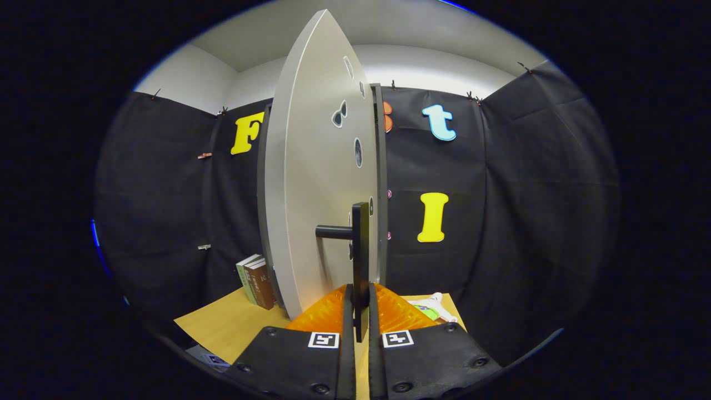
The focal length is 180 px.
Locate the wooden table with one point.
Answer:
(234, 323)

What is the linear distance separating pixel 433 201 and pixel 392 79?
78.7 cm

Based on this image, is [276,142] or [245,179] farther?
[245,179]

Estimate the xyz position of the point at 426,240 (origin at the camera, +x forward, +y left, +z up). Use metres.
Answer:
(0.793, -0.308, -0.175)

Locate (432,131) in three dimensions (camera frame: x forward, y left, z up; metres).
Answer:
(0.752, -0.343, 0.415)

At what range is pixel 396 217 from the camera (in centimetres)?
78.8

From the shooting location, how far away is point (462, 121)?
2.424ft

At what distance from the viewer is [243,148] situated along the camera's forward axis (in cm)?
77.0

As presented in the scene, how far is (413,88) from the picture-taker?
729mm

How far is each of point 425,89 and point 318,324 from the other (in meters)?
1.091

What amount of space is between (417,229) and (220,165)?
1099 millimetres

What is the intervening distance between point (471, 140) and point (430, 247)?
652mm

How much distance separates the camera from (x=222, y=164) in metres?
0.762

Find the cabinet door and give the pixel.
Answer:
(316,183)

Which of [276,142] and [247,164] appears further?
[247,164]

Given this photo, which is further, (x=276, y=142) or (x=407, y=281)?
(x=407, y=281)

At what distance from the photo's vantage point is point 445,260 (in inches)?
31.20

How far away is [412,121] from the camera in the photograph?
2.454ft

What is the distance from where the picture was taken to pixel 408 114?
745 mm
